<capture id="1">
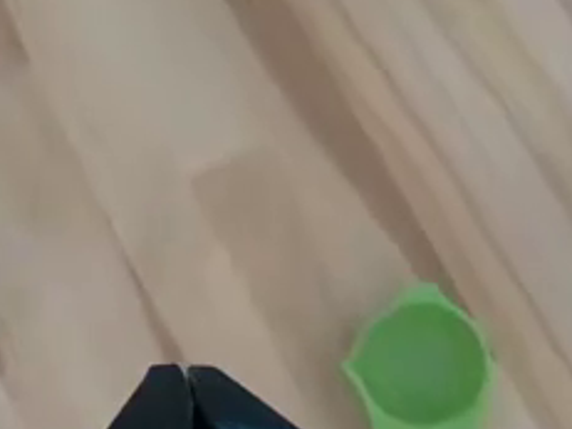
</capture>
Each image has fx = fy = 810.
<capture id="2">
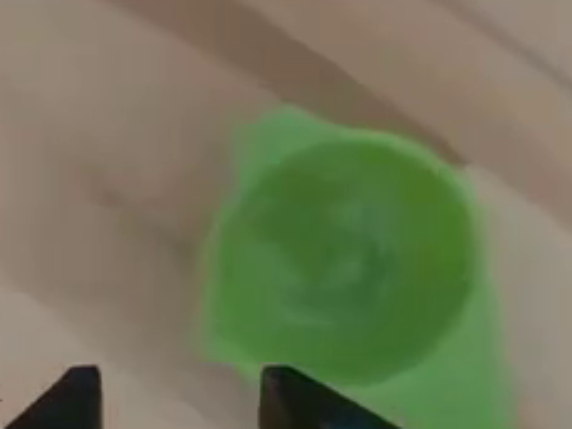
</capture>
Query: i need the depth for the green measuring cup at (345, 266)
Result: 21.6 cm.
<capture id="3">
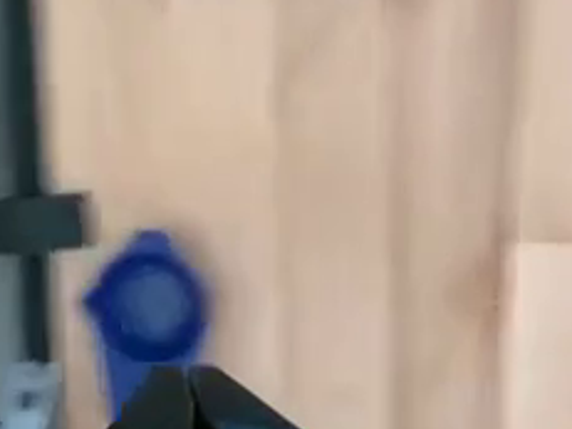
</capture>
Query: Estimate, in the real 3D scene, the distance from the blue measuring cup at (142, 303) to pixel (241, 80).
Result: 10.5 cm.
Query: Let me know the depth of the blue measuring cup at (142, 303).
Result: 34.8 cm.
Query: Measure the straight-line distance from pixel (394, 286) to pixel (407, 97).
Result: 7.7 cm.
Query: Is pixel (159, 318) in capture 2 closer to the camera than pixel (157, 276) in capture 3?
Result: Yes.
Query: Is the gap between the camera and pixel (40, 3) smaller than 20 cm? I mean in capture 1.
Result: No.
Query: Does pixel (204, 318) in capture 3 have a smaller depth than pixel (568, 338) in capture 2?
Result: No.
